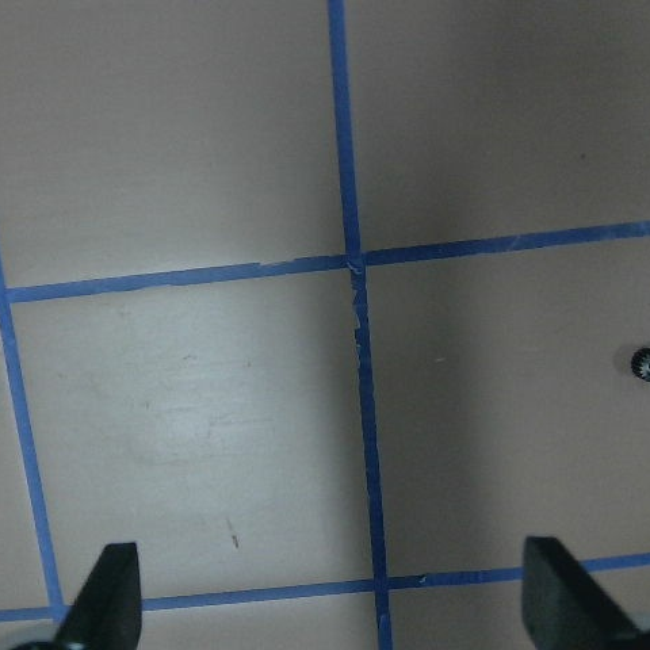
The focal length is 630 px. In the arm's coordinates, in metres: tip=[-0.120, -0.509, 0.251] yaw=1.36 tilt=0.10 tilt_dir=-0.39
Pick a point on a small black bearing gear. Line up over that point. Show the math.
Small black bearing gear: pixel (649, 364)
Spot straight below the gripper: (304, 332)
Error right in the picture ≈ 0.232 m
Error up in the picture ≈ -0.023 m
Picture right, in the arm's axes = (cos(yaw), sin(yaw)) = (cos(1.36), sin(1.36)) = (0.209, 0.978)
Picture up, in the arm's axes = (-sin(yaw), cos(yaw)) = (-0.978, 0.209)
Move = error right × picture right + error up × picture up = 0.232 × (0.209, 0.978) + (-0.023) × (-0.978, 0.209) = (0.071, 0.222) m
Goal = tip + move = (-0.120, -0.509) + (0.071, 0.222) = (-0.049, -0.287) m
Distance to move = √(0.071² + 0.222²) = 0.233 m
Already lined up (within 0.02 m)? 0.233 ≥ 0.02, so no
